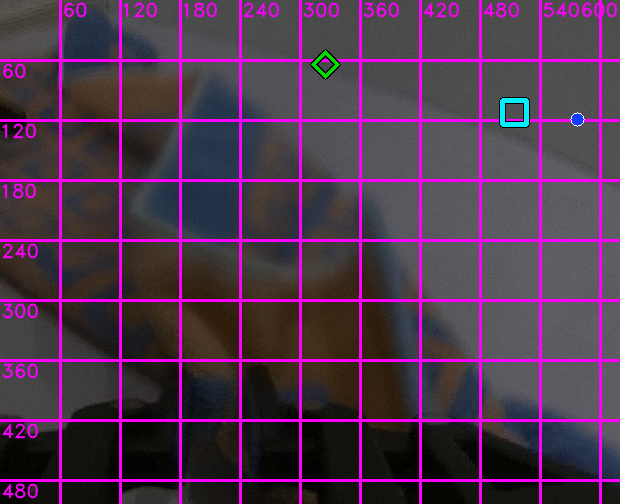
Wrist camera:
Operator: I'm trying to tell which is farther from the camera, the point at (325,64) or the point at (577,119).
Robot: point at (325,64)
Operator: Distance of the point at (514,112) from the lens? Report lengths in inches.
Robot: 17.7
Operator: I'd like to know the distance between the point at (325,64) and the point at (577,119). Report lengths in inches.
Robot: 8.9
